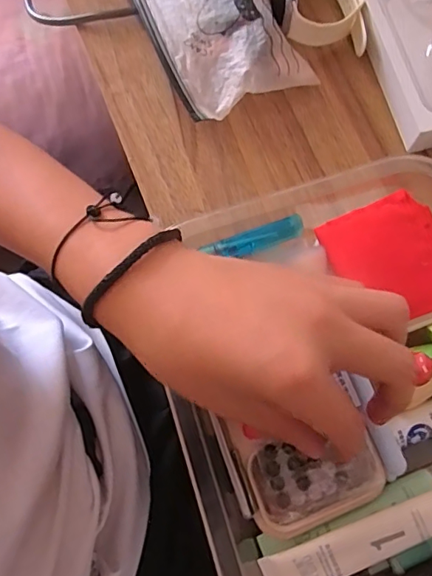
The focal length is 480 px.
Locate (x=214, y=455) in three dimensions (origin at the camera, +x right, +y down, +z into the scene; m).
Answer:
(0.000, 0.089, 0.266)

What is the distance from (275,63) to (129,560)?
0.395 metres

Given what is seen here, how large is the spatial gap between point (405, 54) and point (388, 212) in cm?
13.2

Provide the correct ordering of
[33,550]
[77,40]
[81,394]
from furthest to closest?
[77,40]
[81,394]
[33,550]

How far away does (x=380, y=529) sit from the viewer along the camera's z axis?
25.4 centimetres

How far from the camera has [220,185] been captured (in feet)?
1.111

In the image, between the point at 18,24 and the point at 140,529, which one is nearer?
the point at 140,529

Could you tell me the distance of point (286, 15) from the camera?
0.336m

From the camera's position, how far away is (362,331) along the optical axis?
0.686ft

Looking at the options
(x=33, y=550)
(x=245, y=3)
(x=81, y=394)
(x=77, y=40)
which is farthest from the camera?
(x=77, y=40)

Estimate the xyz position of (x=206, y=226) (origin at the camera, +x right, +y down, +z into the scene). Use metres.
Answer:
(-0.005, -0.036, 0.282)

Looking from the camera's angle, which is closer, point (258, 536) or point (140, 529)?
point (258, 536)

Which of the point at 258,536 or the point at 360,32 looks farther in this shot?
the point at 360,32

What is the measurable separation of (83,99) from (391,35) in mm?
384

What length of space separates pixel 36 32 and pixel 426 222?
538 millimetres

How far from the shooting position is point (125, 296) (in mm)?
215

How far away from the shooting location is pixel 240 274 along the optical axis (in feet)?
0.740

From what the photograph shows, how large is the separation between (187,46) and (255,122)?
0.075 m

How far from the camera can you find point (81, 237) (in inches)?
9.15

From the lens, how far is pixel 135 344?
0.215m

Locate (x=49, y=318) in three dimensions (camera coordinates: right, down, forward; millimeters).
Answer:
(-142, 25, 428)

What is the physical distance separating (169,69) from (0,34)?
1.183ft

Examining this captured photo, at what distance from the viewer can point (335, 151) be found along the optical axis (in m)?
0.336
